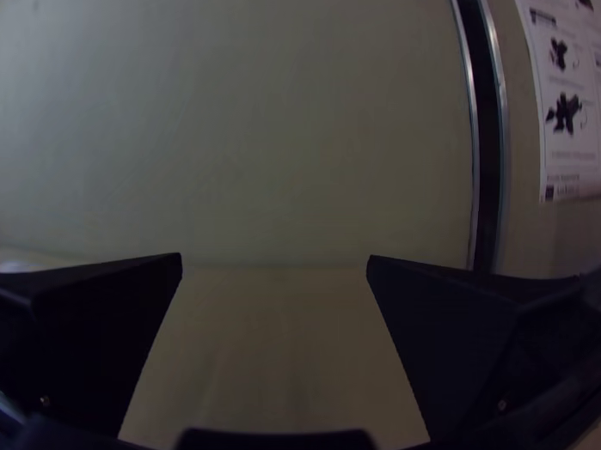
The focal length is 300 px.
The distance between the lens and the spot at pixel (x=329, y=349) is 31.6 cm.
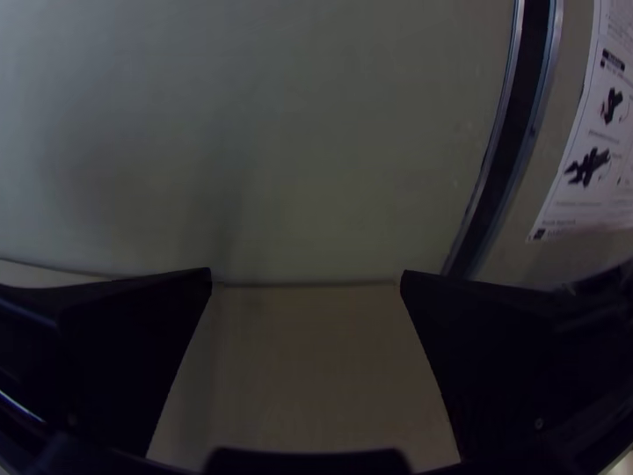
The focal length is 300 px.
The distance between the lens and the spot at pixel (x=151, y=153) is 41.8 cm.
